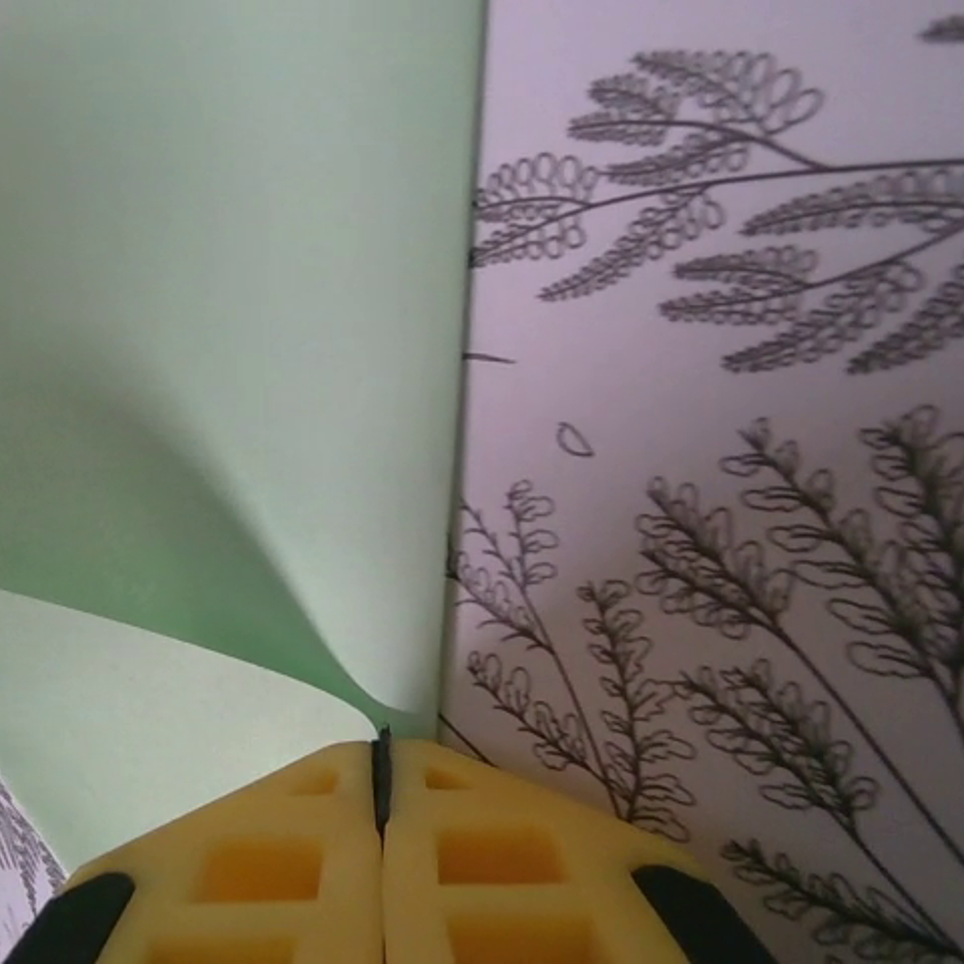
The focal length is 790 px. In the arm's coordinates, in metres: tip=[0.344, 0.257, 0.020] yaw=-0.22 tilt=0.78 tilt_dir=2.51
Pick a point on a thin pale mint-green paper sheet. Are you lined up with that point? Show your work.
Thin pale mint-green paper sheet: pixel (171, 420)
Where the gripper would land if it went straight down: (419, 757)
Gap right in the image ≈ -0.044 m
Gap up in the image ≈ 0.040 m
Image right, in the arm's axes = (cos(yaw), sin(yaw)) = (cos(-0.22), sin(-0.22)) = (0.976, -0.218)
Image up, in the arm's axes = (-sin(yaw), cos(yaw)) = (0.218, 0.976)
Move = gap right × image right + gap up × image up = -0.044 × (0.976, -0.218) + 0.040 × (0.218, 0.976) = (-0.034, 0.049) m
New position = tip + move = (0.344, 0.257) + (-0.034, 0.049) = (0.310, 0.306) m
Distance to move = √((-0.034)² + 0.049²) = 0.060 m
Lined up (within 0.02 m)? 0.060 ≥ 0.02, so no
